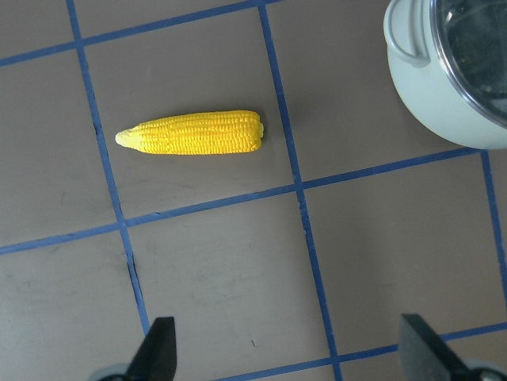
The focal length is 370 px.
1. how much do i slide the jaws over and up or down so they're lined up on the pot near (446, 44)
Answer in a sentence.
Centering the claw on the pot means moving it 0.159 metres right and 0.171 metres up.
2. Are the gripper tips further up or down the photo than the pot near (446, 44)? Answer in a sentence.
The gripper tips are further down in the photo.
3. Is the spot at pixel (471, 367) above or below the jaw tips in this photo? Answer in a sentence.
The spot at pixel (471, 367) appears below the jaw tips in the photo.
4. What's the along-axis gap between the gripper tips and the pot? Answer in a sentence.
Ignoring sideways offset, the pot is ahead of the fingertips along the gripper's axis by 0.185 metres.
